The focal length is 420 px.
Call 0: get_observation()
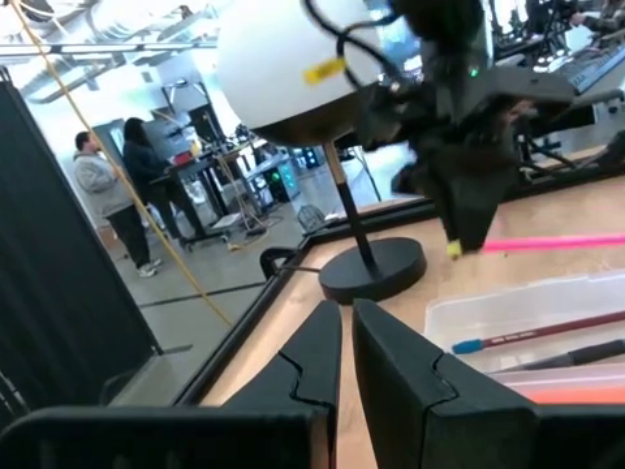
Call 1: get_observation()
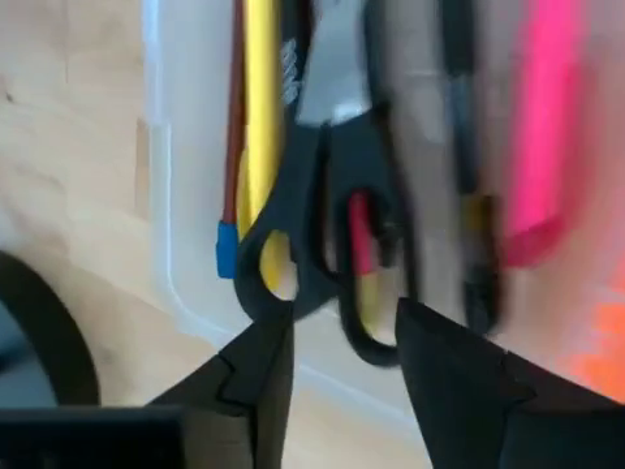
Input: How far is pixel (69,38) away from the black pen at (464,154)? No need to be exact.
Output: It comes to 0.2 m.
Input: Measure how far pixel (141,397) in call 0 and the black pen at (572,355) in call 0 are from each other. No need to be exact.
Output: Straight line: 2.3 m.
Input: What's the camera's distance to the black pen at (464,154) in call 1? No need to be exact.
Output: About 0.1 m from the camera.
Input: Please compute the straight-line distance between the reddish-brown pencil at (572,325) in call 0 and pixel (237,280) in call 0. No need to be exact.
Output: ~3.1 m
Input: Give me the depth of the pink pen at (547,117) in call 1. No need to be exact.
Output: 0.1 m or so.
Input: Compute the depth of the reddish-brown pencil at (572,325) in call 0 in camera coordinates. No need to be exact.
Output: Depth: 0.4 m.
